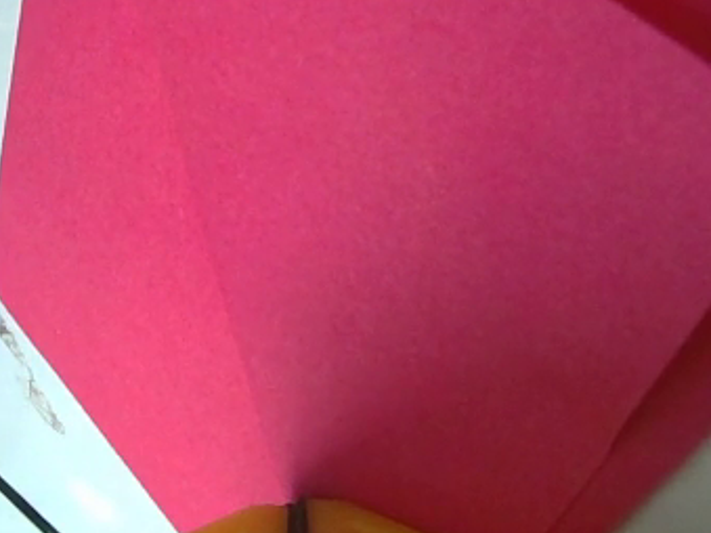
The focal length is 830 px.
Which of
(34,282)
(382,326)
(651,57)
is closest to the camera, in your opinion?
(651,57)

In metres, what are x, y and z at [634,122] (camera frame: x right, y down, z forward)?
(0.020, -0.010, 0.060)

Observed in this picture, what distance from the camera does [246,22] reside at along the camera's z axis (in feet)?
0.266

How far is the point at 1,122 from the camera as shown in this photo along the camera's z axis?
0.120 metres

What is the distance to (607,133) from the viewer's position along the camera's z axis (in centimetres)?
6.2

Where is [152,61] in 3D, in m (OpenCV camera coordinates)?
(-0.023, -0.023, 0.092)

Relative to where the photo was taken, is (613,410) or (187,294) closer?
(613,410)

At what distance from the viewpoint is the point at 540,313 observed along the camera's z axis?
0.069m

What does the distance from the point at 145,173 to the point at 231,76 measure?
0.067ft

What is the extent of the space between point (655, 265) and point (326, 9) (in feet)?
0.117

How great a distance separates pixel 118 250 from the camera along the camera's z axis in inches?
4.21

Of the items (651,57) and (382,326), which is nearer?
(651,57)

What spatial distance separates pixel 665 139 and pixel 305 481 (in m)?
0.056

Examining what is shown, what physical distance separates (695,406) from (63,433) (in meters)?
0.102

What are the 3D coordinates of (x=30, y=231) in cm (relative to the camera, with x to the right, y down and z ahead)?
(-4.9, -0.5, 12.2)

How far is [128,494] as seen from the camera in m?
0.123

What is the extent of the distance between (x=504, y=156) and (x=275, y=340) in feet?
0.118

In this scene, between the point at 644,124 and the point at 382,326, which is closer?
the point at 644,124

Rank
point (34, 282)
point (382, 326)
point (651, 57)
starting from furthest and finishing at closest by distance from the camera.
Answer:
point (34, 282) → point (382, 326) → point (651, 57)

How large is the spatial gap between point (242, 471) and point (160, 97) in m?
0.046

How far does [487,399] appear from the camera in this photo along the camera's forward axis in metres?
0.075

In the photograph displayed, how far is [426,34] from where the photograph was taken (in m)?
0.069

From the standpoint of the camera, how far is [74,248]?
0.375 ft
